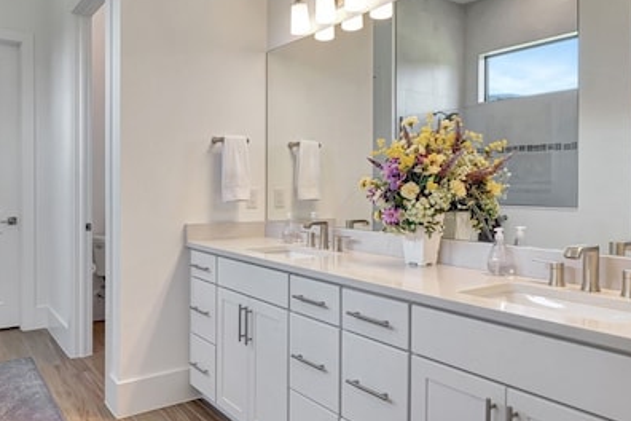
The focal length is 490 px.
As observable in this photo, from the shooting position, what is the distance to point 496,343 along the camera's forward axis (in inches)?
51.4

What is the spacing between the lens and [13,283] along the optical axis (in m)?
3.53

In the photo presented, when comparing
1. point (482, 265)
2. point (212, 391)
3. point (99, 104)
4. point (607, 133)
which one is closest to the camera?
point (607, 133)

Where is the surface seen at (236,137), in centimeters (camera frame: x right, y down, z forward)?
(-43, -39, 263)

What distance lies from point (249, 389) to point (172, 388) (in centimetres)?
63

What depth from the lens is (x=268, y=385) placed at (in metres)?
2.03

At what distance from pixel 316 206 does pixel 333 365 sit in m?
1.08

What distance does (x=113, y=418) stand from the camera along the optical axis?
2341 millimetres

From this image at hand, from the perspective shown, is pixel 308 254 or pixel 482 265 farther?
pixel 308 254

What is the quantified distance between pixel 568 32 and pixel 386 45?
76 cm

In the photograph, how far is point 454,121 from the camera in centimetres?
203

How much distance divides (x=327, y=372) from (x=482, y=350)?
23.9 inches

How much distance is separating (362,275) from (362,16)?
130cm

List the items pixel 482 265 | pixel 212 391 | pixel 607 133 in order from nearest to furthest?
pixel 607 133 → pixel 482 265 → pixel 212 391

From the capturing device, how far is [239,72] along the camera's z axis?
2737mm

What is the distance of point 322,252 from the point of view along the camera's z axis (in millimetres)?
2419

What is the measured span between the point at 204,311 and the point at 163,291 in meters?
0.26

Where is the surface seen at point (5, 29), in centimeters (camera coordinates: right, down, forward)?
(-234, -137, 336)

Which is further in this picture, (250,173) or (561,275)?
(250,173)

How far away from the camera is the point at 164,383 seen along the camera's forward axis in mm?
2496

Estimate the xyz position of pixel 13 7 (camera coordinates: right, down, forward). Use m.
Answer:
(-2.30, -1.55, 3.39)

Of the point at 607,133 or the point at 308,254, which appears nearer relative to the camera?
the point at 607,133

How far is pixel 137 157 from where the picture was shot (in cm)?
235
